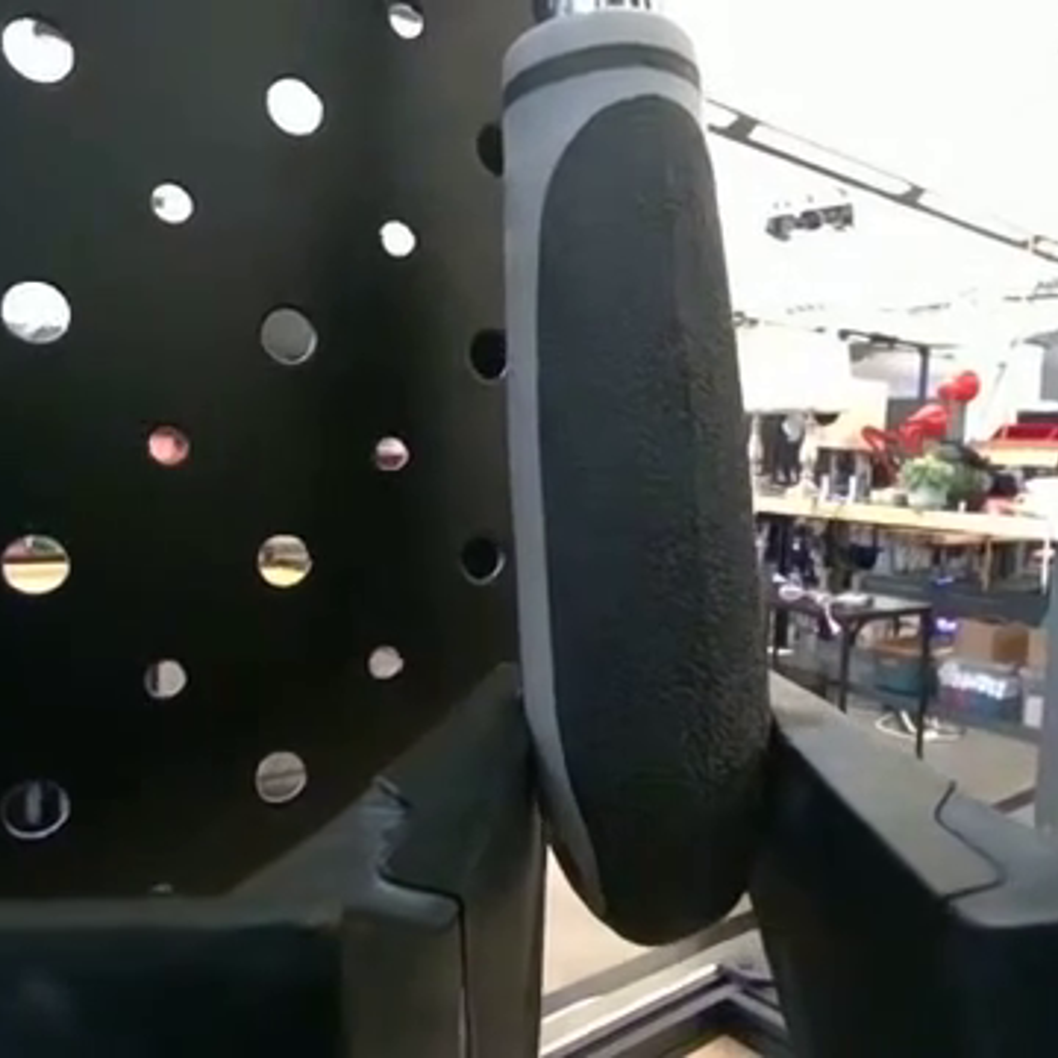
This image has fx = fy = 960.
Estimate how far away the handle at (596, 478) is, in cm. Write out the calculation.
Physical size ≈ 2.1 cm
Endpoints: (513, 485), (744, 467)
Size in pixels = √((744 - 513)² + (485 - 467)²) = 232 px
Depth = focal length · physical size / size in pixels = 960 · 2.1 / 232 = 8.7 cm
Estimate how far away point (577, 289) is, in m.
0.082
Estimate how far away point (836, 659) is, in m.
3.108
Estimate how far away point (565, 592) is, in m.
0.084
